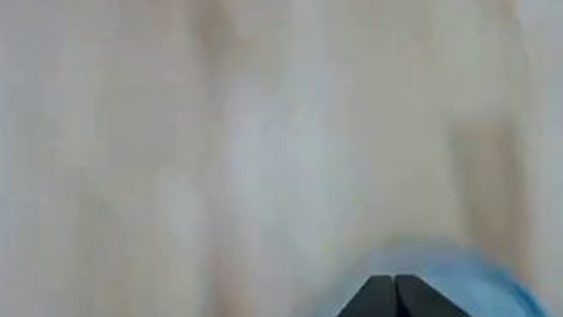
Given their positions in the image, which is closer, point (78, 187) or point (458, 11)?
point (78, 187)

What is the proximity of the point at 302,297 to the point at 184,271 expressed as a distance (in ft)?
0.134

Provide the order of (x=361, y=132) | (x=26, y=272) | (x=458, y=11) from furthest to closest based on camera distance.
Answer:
1. (x=458, y=11)
2. (x=361, y=132)
3. (x=26, y=272)

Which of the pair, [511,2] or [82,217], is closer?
[82,217]

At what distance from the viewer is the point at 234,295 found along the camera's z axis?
0.190 m

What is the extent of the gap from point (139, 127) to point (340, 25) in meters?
0.088

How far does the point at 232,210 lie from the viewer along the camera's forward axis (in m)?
0.201

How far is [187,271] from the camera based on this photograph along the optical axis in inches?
7.58

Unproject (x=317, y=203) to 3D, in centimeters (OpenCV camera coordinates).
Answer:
(1.4, 1.6, 20.3)

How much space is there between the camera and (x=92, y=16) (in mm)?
224

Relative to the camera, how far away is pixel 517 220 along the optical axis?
205mm

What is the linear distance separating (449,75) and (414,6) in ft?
0.110

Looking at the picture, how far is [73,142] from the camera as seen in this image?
20.6 centimetres

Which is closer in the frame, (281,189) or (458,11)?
(281,189)

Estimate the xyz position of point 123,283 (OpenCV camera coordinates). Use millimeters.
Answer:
(-52, 42, 190)

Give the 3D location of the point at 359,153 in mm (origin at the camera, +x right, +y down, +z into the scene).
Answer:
(30, -2, 211)

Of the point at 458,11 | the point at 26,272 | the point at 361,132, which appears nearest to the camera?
the point at 26,272

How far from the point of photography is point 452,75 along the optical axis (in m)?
0.225

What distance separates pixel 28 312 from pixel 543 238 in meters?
0.182

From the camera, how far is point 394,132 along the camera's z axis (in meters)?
0.214

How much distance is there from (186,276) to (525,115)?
0.479ft

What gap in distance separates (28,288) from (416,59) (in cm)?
16.3

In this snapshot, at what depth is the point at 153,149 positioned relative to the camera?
20.7cm
